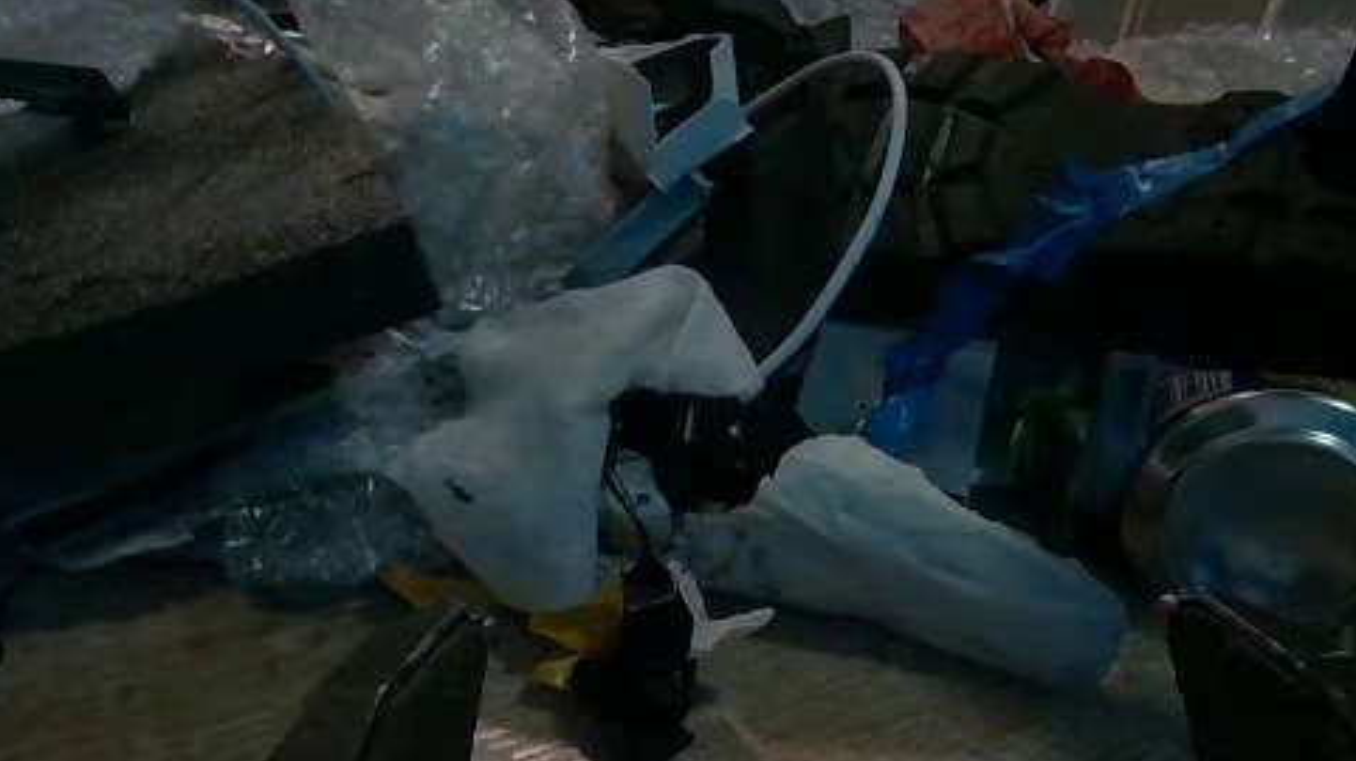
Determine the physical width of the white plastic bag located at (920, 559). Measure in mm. Somewhere near 31 mm.
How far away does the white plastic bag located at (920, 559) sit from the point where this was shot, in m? Approximately 0.226 m.
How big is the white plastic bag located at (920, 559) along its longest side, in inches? Best guess, 3.1 in.
